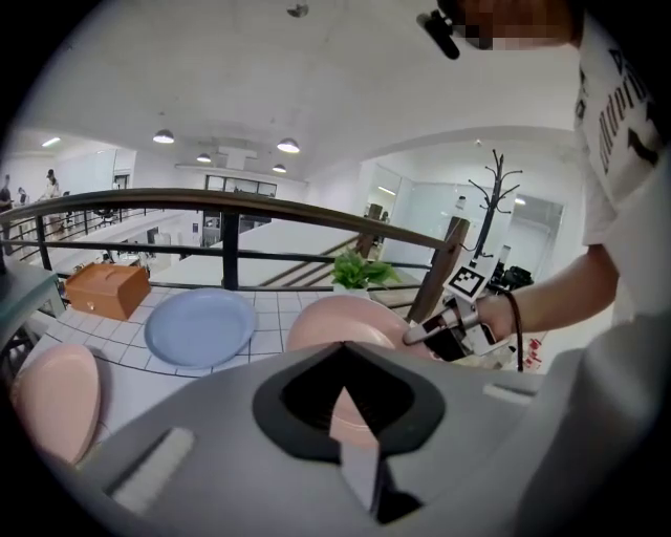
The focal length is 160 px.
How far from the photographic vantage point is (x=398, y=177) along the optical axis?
369.2 cm

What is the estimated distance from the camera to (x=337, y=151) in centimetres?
322.5

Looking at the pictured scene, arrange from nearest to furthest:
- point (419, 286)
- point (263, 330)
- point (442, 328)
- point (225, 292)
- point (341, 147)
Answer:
point (442, 328) → point (263, 330) → point (225, 292) → point (419, 286) → point (341, 147)

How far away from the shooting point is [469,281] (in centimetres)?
23.4

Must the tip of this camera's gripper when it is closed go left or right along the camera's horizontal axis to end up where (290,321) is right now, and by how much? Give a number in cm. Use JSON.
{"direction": "left", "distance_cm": 13.3}

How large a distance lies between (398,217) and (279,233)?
3.217m

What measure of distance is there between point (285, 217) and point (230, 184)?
723.6cm

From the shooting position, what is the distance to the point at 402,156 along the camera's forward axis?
3.074m

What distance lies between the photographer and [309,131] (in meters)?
3.516

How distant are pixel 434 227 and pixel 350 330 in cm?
386.2

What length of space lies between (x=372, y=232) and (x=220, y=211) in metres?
0.693

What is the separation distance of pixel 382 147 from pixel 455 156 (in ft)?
5.819

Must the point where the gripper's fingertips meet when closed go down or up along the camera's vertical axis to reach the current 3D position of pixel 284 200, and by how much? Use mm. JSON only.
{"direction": "up", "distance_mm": 312}

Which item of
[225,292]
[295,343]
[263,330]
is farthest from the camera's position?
[225,292]

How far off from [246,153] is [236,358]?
6.718 meters

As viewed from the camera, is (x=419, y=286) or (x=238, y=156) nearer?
(x=419, y=286)

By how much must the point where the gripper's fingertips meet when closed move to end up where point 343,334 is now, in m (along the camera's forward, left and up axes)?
(0.154, 0.000, -0.066)

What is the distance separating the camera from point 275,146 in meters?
4.419

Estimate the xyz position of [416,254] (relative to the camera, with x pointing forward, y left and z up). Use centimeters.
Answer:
(356.2, -187.3, 28.7)

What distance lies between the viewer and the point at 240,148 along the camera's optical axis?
422.4cm

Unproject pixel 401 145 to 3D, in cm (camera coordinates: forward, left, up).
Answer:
(179.2, -86.4, 168.8)

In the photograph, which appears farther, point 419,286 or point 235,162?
point 235,162

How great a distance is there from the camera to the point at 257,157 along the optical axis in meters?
4.794

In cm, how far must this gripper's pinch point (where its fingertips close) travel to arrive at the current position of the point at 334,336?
15.7

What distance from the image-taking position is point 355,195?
3.207m

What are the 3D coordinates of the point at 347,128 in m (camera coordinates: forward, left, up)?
(2.689, -0.182, 2.906)

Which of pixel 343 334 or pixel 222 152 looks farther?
pixel 222 152
